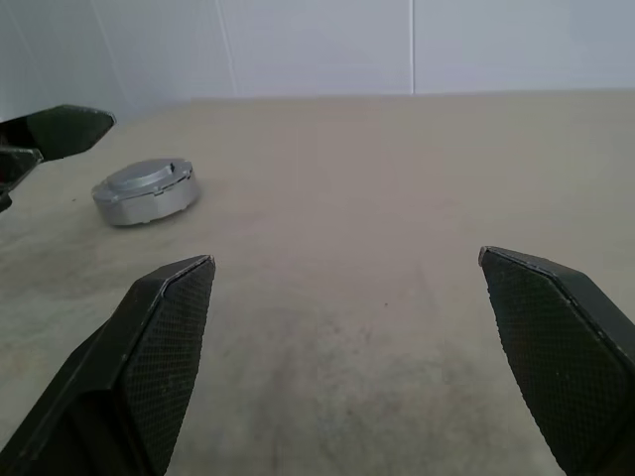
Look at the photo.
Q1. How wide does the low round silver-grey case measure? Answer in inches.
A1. 3.2 inches

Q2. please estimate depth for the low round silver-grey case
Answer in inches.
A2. 12.4 inches

